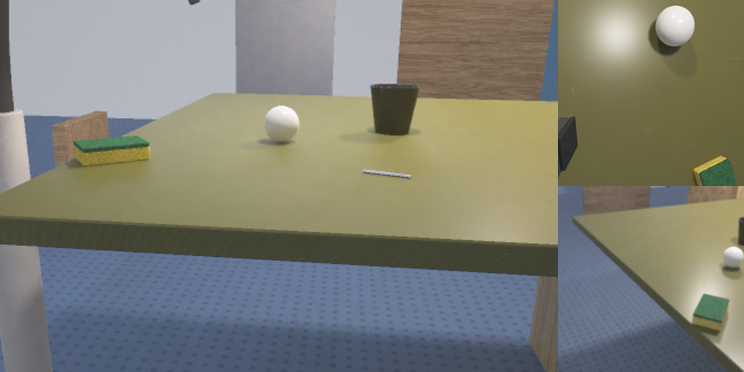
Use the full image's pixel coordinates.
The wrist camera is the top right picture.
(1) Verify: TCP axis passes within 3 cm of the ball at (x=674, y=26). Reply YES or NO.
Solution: NO
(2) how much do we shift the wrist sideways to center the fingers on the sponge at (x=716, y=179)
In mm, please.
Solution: 103 mm to the right, more or less.
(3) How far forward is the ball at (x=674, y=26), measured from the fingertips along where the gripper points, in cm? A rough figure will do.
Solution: 22 cm forward.
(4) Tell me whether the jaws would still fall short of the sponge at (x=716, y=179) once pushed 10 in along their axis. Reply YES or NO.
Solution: NO
